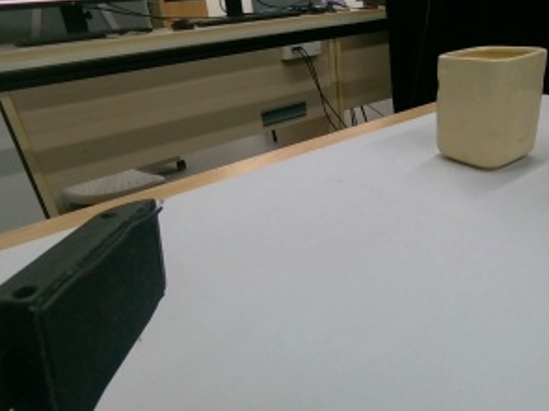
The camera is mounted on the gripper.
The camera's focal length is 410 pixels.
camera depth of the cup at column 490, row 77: 0.365 meters.
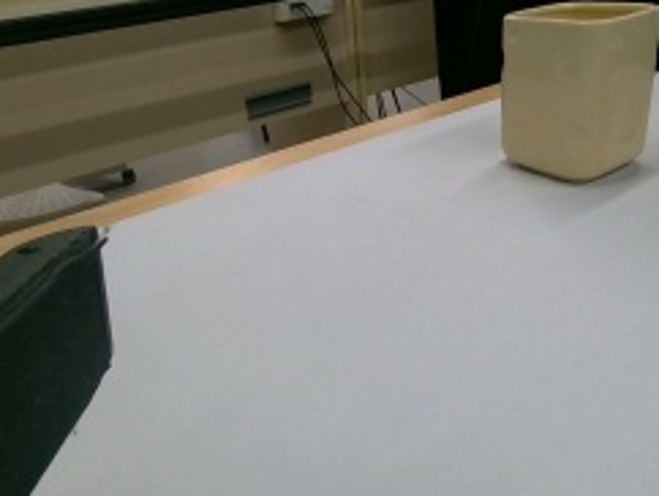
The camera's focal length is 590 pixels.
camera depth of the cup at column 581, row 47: 0.365 meters.
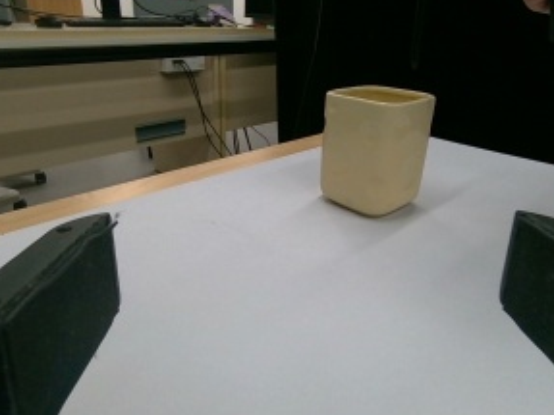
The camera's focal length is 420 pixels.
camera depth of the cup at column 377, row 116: 0.356 meters.
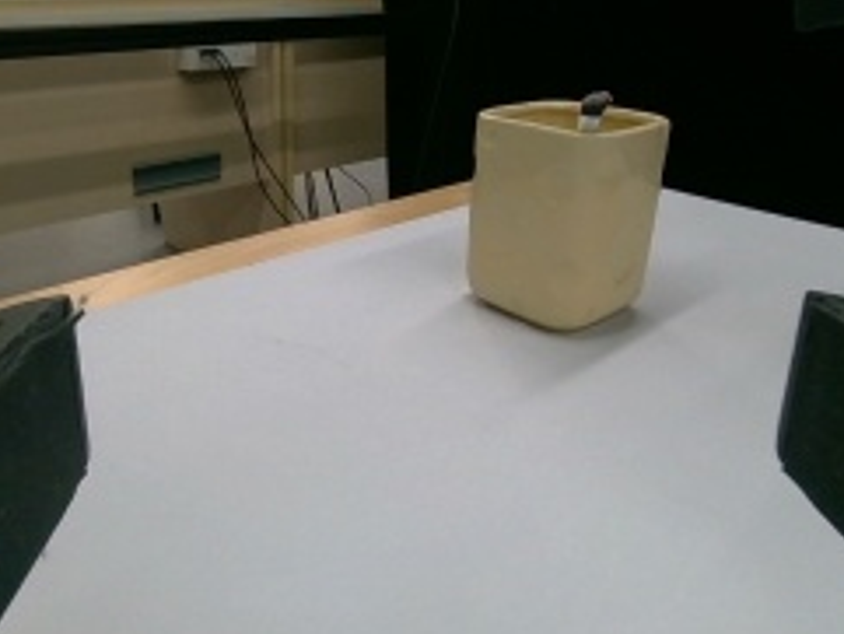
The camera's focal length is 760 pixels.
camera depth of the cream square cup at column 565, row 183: 0.373 meters.
